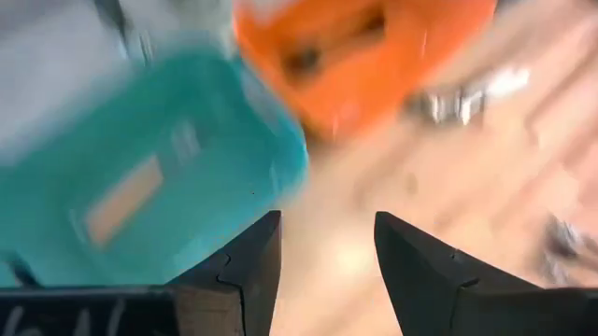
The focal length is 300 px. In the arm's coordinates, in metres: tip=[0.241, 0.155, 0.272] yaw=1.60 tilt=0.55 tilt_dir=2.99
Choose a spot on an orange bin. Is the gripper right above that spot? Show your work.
Orange bin: pixel (343, 52)
Where the gripper would land: (286, 228)
Offset right in the picture ≈ 0.079 m
Offset up in the picture ≈ 0.245 m
Picture right, in the arm's axes = (cos(yaw), sin(yaw)) = (cos(1.60), sin(1.60)) = (-0.029, 1.000)
Picture up, in the arm's axes = (-sin(yaw), cos(yaw)) = (-1.000, -0.029)
Move = offset right × picture right + offset up × picture up = 0.079 × (-0.029, 1.000) + 0.245 × (-1.000, -0.029) = (-0.247, 0.072) m
Target = tip + move = (0.241, 0.155) + (-0.247, 0.072) = (-0.006, 0.227) m
Length of the move = √((-0.247)² + 0.072²) = 0.257 m
Lined up (within 0.02 m)? 0.257 ≥ 0.02, so no
